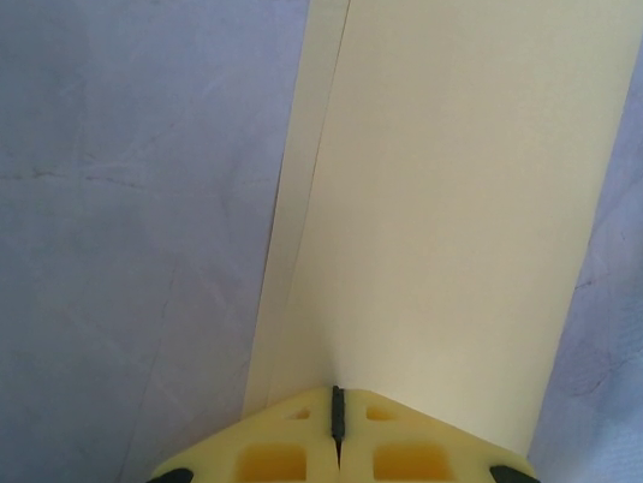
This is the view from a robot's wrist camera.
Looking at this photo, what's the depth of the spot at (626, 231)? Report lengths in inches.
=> 6.3 inches
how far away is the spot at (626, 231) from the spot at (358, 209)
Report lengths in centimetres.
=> 12.5 centimetres
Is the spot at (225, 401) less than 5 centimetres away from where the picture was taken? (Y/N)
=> N
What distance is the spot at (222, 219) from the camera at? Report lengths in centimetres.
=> 7.1 centimetres
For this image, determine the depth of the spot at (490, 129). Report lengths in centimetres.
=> 10.3 centimetres
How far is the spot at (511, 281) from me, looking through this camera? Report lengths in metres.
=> 0.123 metres
